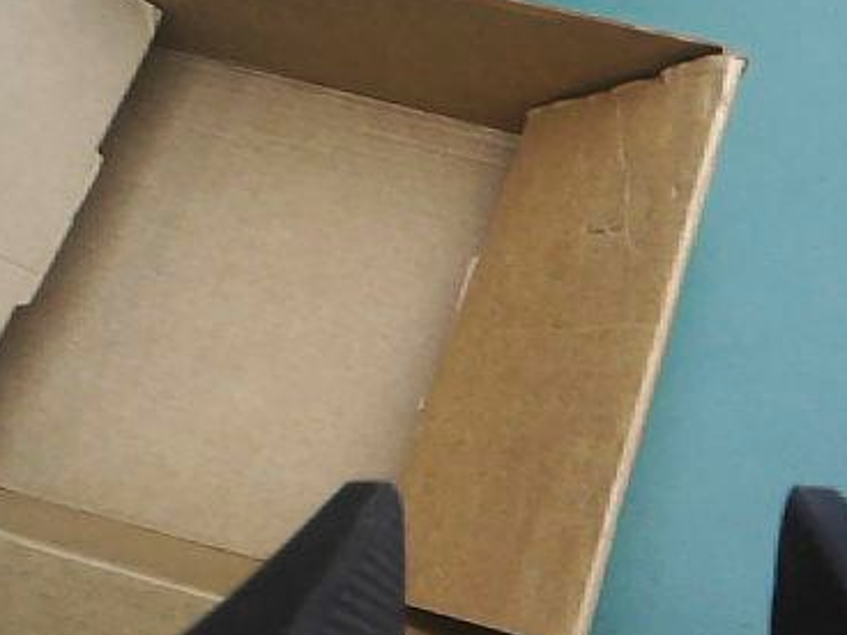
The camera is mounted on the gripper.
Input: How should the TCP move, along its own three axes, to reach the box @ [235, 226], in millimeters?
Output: It's 132 millimeters left, 65 millimeters down and 305 millimeters forward.
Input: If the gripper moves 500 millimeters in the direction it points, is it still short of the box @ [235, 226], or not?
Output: no
